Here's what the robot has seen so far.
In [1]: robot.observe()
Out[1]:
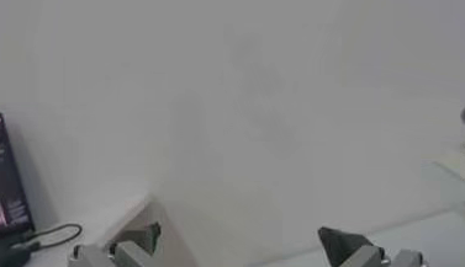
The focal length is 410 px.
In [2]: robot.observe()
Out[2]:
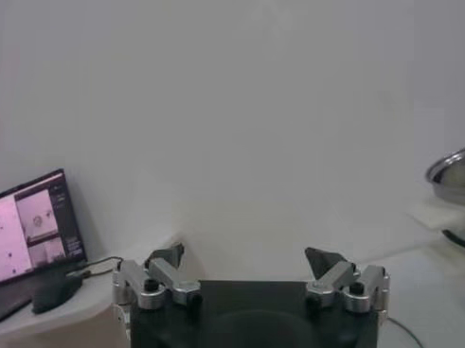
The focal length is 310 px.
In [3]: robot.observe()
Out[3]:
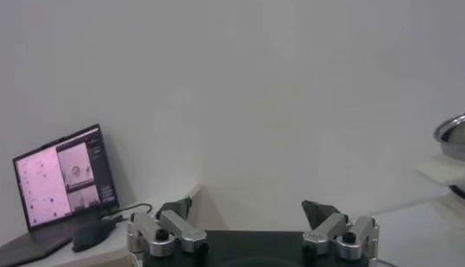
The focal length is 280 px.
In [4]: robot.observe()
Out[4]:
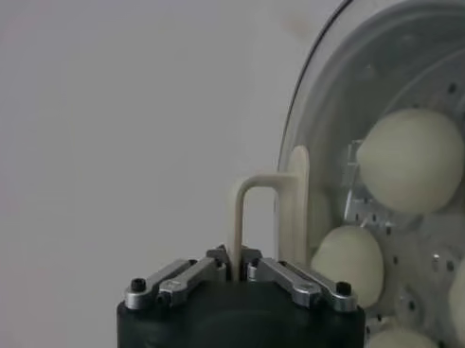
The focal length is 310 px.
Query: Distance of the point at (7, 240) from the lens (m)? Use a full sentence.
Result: The camera sees the point at (7, 240) at a depth of 0.458 m.
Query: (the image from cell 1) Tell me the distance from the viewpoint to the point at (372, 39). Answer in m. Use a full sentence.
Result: The camera is separated from the point at (372, 39) by 0.678 m.
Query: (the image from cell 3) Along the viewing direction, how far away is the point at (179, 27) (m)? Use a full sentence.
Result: The point at (179, 27) appears at a camera distance of 0.751 m.
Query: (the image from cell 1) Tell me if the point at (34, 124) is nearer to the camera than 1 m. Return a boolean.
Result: true
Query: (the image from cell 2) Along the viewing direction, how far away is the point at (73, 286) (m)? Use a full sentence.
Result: Looking through the camera, the point at (73, 286) is about 0.567 m away.
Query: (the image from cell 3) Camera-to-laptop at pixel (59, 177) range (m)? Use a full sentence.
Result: The laptop at pixel (59, 177) is at a depth of 0.878 m.
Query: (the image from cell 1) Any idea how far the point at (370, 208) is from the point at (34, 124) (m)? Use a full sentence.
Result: The distance from the point at (370, 208) to the point at (34, 124) is 0.679 m.
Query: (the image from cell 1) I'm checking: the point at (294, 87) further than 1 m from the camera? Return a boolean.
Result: false
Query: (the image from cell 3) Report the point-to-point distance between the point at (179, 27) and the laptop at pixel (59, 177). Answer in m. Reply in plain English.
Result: Straight-line distance, the point at (179, 27) to the laptop at pixel (59, 177): 0.589 m.
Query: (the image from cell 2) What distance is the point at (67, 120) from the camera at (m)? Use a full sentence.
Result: Seen from the camera, the point at (67, 120) lies at a depth of 0.815 m.
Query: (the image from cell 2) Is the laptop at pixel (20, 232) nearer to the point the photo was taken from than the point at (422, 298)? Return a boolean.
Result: false
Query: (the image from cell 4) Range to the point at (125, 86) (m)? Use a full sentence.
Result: Relative to the camera, the point at (125, 86) sits at a depth of 0.486 m.
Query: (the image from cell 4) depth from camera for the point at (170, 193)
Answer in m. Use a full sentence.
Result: The camera is separated from the point at (170, 193) by 0.494 m.
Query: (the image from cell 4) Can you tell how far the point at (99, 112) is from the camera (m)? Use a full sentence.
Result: The point at (99, 112) appears at a camera distance of 0.480 m.
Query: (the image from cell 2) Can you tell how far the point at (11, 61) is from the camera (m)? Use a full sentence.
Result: Seen from the camera, the point at (11, 61) lies at a depth of 0.830 m.
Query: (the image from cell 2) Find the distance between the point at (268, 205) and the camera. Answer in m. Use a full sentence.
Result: In camera coordinates, the point at (268, 205) has a depth of 0.731 m.
